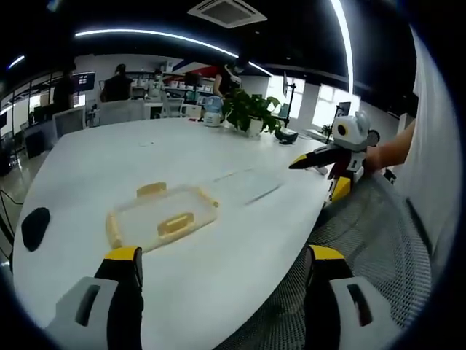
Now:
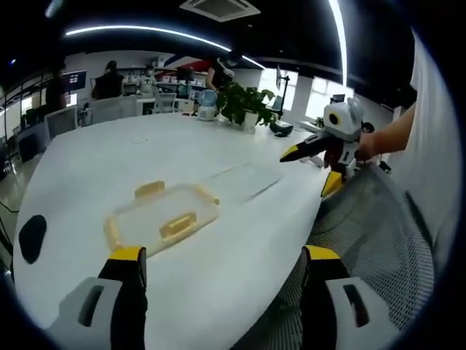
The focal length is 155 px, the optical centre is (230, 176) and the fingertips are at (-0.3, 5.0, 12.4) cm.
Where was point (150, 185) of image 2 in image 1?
[151, 185]
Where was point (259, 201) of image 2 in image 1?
[259, 206]
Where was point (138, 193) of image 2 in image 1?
[140, 192]
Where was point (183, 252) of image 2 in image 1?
[180, 251]
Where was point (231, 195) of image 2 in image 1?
[232, 198]
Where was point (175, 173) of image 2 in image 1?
[178, 175]
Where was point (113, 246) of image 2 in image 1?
[113, 240]
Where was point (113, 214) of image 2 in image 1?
[115, 210]
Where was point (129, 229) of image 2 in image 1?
[129, 225]
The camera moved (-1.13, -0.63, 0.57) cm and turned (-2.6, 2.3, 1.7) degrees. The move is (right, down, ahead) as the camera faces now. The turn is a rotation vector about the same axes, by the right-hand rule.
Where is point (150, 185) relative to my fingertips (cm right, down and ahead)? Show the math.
Same point in image 1: (151, 185)
Lens distortion: small
Corrected for the turn = (151, 185) rotated by (2.6, -2.3, -1.7) degrees = (143, 181)
Disparity in x = 143 - 150 = -7 px, too small to triangulate
Estimated depth ~ 24.0 cm
Right of the camera ~ -13.7 cm
Down from the camera ~ 1.5 cm
Offset = (right, down, depth) - fingertips = (-13.7, 1.5, 24.0) - (-0.3, 5.0, 12.4) = (-13.4, -3.5, 11.6) cm
Would the fingertips close on that exact spot? no
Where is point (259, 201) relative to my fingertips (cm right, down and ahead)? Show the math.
Same point in image 1: (259, 206)
Lens distortion: small
Corrected for the turn = (259, 206) rotated by (2.6, -2.3, -1.7) degrees = (253, 198)
Disparity in x = 253 - 259 = -6 px, too small to triangulate
Estimated depth ~ 31.5 cm
Right of the camera ~ 6.1 cm
Down from the camera ~ 5.2 cm
Offset = (right, down, depth) - fingertips = (6.1, 5.2, 31.5) - (-0.3, 5.0, 12.4) = (6.4, 0.2, 19.1) cm
Would the fingertips close on that exact spot? no
